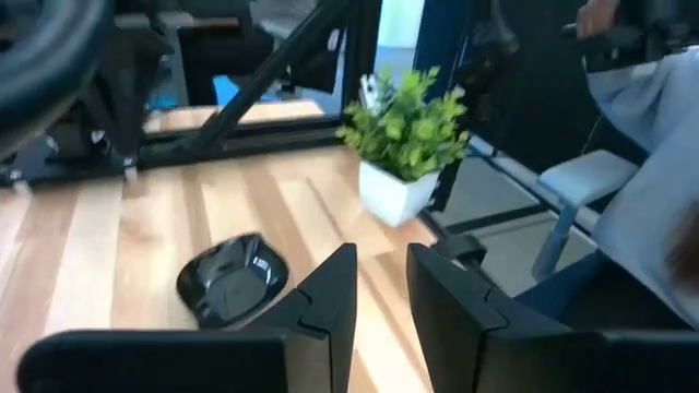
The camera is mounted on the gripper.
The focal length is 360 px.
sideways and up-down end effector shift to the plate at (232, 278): left: 4.3 inches; down: 4.2 inches
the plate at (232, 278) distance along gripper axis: 6.1 inches
